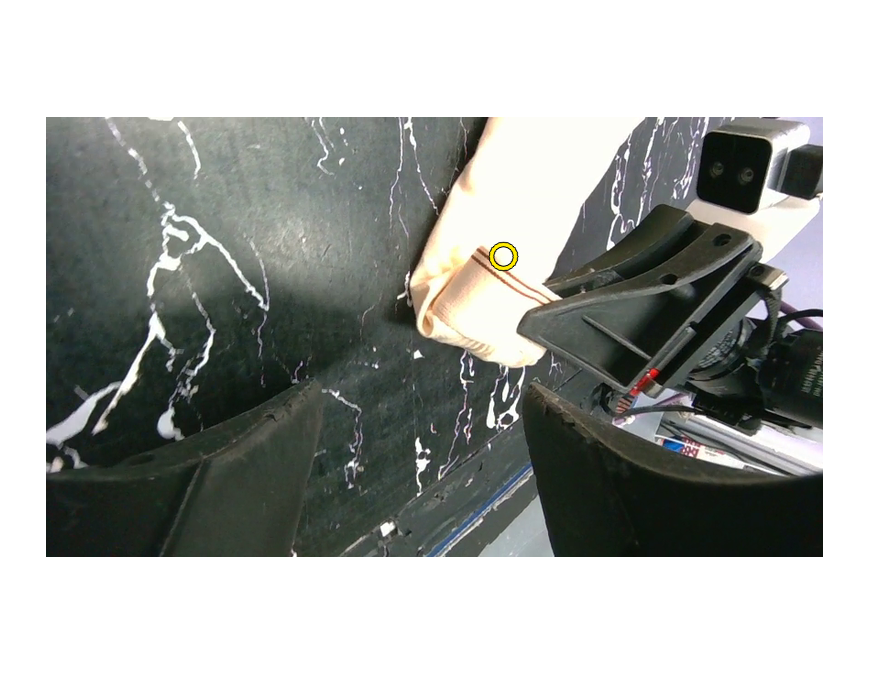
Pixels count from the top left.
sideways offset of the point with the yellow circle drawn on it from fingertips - 3.8 cm right
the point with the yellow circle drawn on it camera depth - 18.4 cm
